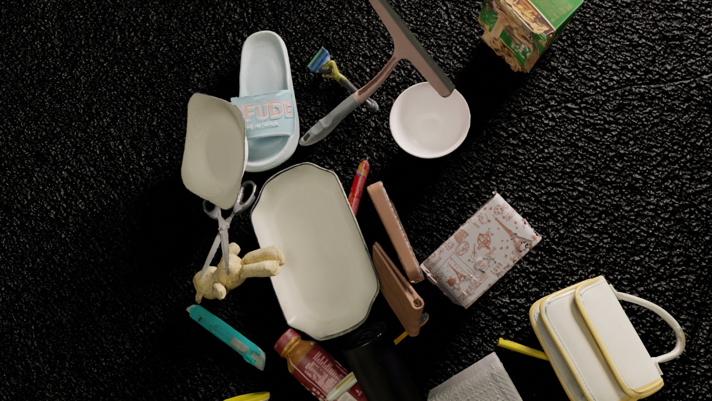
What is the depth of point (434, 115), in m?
0.748
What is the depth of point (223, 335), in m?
0.786
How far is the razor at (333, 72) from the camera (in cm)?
83.4
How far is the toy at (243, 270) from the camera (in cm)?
77.0
